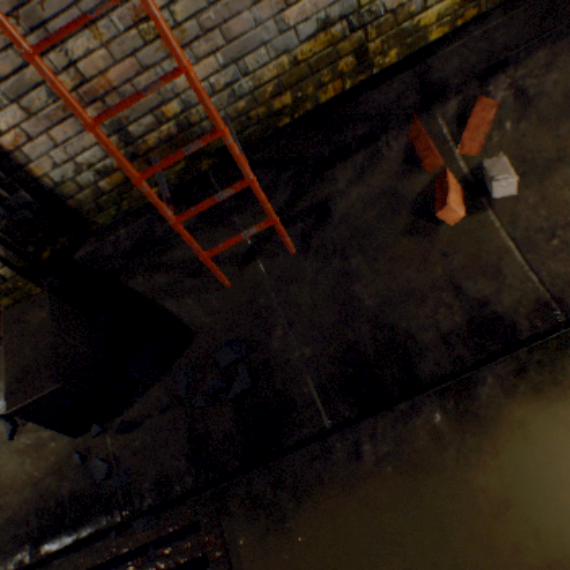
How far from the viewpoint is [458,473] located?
2.42 m

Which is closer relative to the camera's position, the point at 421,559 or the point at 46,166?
the point at 421,559

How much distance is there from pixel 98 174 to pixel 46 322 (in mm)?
854

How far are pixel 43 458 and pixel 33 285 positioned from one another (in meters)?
1.07

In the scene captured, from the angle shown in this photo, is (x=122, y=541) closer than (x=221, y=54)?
No

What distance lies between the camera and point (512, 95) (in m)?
2.93

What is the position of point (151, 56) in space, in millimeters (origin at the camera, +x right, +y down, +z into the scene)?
(-601, -1006, 2459)

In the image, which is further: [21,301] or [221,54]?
[21,301]

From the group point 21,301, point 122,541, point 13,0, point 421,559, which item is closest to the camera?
point 13,0

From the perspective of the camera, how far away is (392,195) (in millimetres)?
2978

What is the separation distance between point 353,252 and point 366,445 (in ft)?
3.49

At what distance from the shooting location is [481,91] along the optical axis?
295 cm

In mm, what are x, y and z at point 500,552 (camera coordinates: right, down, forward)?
(955, 1193, 2189)

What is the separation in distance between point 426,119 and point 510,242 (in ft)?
2.68

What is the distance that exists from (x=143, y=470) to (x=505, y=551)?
74.7 inches

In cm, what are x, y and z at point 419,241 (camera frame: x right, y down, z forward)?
(73, -22, 290)

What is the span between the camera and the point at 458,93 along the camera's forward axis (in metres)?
2.97

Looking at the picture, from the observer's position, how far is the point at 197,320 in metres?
3.06

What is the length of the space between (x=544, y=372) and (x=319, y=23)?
199cm

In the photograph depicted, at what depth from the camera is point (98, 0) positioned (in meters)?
2.23

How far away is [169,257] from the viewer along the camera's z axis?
3.12 m

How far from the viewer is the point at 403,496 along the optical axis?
2441 millimetres

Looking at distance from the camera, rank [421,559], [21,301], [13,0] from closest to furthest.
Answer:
[13,0]
[421,559]
[21,301]
